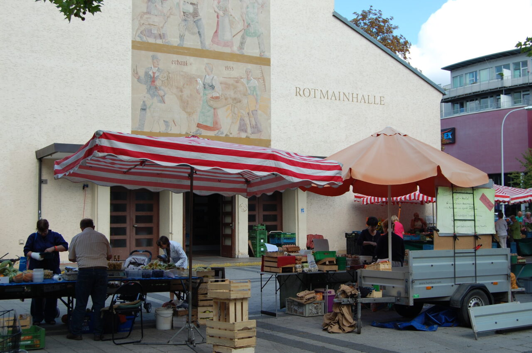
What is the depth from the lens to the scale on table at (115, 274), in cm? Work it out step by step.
Edge pixels: (107, 274), (125, 274)
Actual size across the view ~ 29.7 cm
Apparent size = 125 - 107 = 18 px
Focal length ~ 550 px
Depth = focal length * actual size / apparent size = 550 * 29.7 / 18 = 907.5 cm
